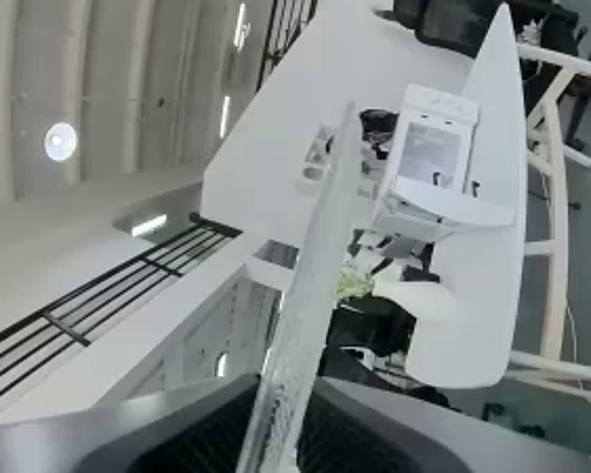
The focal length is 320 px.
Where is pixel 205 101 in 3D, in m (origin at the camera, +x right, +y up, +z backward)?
(-2.004, 2.994, -6.597)

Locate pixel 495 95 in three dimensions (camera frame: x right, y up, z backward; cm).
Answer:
(60.5, 42.6, -82.6)

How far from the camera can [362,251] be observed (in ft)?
11.19

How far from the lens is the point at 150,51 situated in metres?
4.94

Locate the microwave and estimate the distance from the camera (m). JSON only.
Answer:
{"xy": [440, 154], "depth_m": 0.954}

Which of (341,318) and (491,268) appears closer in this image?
(491,268)

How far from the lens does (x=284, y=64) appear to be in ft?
13.13

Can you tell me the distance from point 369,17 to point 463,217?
157.07 inches

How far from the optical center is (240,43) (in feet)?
19.46

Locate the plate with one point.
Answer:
(289, 356)

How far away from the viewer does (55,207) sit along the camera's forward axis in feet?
14.20

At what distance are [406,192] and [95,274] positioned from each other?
403.2cm

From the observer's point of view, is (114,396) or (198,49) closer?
(114,396)

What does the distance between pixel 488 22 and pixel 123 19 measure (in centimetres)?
550.4

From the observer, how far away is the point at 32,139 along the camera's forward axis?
387.6cm

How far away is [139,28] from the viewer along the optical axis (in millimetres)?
4585

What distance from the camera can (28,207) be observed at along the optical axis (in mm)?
4096

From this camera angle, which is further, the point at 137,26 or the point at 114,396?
the point at 137,26

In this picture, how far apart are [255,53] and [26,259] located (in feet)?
17.87
